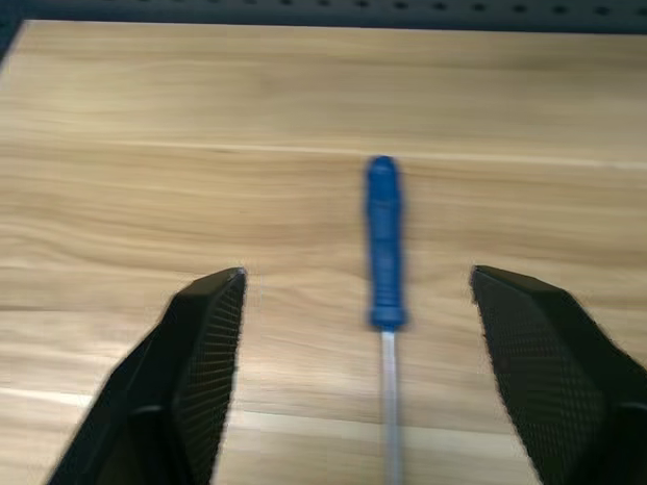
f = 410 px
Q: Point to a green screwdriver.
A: I'd need a view that shows the green screwdriver, and this one doesn't.
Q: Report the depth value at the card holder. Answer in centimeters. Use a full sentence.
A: I'd need a view that shows the card holder, and this one doesn't.
Q: Quick one: the spot at pixel (69, 65) or the spot at pixel (59, 277), which is farther out from the camera? Tell me briefly.
A: the spot at pixel (69, 65)
Q: The spot at pixel (202, 40) and the spot at pixel (393, 241): distance? Answer in centimeters. Tell me briefly.
A: Around 21.2cm, point to point.
Q: What's the depth of the screwdriver in this frame? Answer in centimeters. Tell me briefly.
A: 19.9cm or so.
